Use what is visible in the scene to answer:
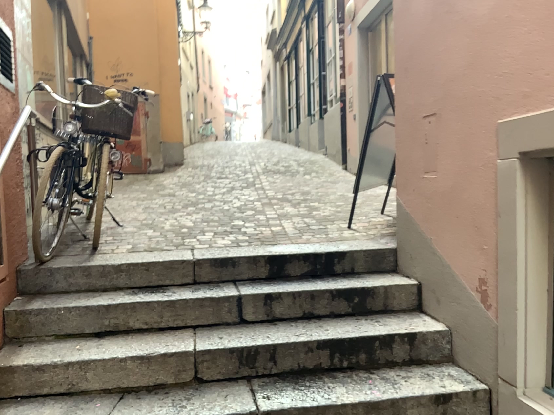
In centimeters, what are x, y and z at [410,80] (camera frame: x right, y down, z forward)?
(75, -71, 297)

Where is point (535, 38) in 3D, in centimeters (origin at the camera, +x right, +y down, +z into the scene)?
(92, -60, 190)

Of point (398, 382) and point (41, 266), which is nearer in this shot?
point (398, 382)

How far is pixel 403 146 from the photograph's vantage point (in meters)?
3.11

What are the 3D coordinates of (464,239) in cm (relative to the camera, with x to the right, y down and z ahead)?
(86, 15, 244)

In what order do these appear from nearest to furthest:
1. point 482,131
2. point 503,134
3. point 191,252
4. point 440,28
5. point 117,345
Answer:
point 503,134 < point 482,131 < point 117,345 < point 440,28 < point 191,252

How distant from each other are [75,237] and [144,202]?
1.06 m

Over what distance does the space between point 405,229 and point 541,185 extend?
3.89 feet

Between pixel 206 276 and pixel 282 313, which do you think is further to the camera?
pixel 206 276

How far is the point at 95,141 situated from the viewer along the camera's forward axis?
3.30m

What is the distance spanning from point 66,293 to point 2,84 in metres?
1.14

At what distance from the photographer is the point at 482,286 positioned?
230cm

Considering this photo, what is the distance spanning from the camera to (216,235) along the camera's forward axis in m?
3.77

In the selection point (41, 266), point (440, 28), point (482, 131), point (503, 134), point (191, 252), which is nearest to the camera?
point (503, 134)

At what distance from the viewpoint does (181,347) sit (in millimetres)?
2390

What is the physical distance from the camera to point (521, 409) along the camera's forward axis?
204 centimetres

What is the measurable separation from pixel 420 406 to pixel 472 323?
453 mm

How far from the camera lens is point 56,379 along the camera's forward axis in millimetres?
2248

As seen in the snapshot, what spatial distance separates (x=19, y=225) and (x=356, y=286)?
1.92 m

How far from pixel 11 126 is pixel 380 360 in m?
2.24

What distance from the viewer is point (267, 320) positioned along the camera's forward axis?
2.72 metres

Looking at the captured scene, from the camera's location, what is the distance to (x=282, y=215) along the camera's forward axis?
14.1 feet

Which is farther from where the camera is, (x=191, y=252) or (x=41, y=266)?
(x=191, y=252)
